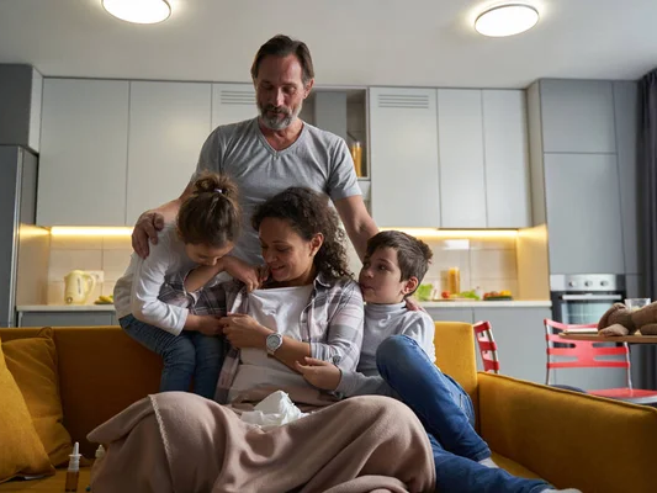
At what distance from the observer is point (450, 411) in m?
1.46

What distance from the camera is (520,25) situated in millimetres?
3725

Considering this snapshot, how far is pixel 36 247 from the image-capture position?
4.61 meters

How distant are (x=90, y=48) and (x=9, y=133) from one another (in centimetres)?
85

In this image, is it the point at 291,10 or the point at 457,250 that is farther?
the point at 457,250

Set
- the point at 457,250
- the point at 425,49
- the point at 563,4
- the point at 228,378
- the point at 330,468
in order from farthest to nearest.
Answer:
the point at 457,250, the point at 425,49, the point at 563,4, the point at 228,378, the point at 330,468

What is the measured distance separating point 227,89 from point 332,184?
2967 millimetres

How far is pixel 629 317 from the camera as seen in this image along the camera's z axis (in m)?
2.61

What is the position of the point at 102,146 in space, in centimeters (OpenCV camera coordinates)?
(-167, -74, 461)

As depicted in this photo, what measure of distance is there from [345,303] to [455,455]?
1.68 feet

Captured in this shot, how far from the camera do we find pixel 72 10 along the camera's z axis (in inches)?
143

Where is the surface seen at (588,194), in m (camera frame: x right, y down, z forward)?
(1.96, -0.40, 4.68)

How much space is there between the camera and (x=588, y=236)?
4.63 metres

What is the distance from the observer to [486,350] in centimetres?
327

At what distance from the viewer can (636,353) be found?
4.58 meters

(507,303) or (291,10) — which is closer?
(291,10)

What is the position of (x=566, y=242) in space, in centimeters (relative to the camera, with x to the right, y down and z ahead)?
(176, -3, 460)

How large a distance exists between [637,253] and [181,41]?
3.61 metres

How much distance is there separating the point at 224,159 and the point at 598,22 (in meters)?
2.92

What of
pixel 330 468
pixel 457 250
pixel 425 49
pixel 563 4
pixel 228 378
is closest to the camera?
pixel 330 468

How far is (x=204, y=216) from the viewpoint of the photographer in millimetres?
1633

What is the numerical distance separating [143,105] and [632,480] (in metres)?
4.28
